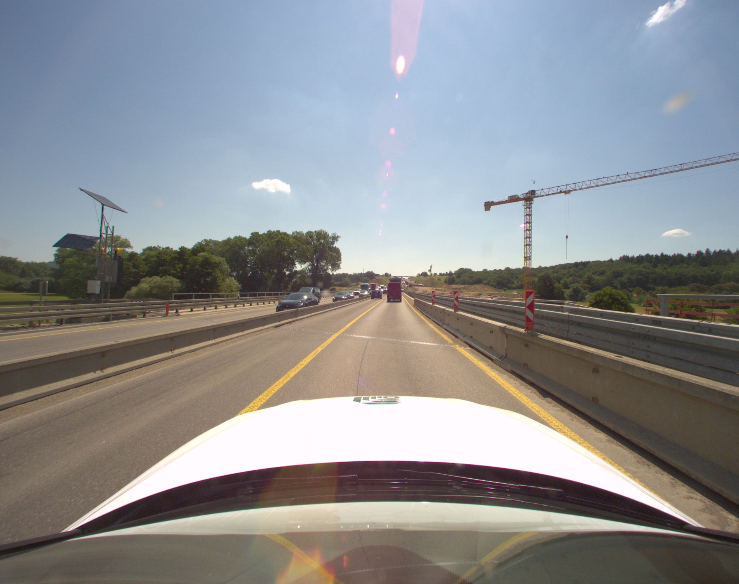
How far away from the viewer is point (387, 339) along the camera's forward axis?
9.01 metres

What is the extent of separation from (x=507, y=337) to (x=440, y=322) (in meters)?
6.65

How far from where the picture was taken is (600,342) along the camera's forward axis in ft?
14.1

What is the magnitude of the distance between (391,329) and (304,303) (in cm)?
878

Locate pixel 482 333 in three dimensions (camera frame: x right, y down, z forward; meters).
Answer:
(2.79, 1.01, 6.99)

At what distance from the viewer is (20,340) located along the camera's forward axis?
888 centimetres

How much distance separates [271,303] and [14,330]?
23.2 meters

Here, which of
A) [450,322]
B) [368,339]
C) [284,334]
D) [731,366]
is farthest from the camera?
[450,322]

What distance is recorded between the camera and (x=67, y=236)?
13.5m

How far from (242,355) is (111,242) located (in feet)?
43.5

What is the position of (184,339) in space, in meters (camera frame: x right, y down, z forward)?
(-4.40, 1.11, 6.84)

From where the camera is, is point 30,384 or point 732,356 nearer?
point 732,356

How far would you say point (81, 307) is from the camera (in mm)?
12648

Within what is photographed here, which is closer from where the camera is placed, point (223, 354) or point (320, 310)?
point (223, 354)

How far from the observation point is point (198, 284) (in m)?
77.3

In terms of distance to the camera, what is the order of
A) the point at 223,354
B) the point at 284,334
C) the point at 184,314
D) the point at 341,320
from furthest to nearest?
the point at 184,314 > the point at 341,320 > the point at 284,334 > the point at 223,354

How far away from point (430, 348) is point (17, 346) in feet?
36.9

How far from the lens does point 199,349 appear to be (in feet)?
23.6

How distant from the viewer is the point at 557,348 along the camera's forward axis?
3.90 meters

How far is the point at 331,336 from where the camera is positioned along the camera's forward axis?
949cm

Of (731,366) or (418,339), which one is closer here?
(731,366)

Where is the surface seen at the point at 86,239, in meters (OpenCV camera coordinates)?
(-13.64, -2.50, 13.85)

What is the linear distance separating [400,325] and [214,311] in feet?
49.1
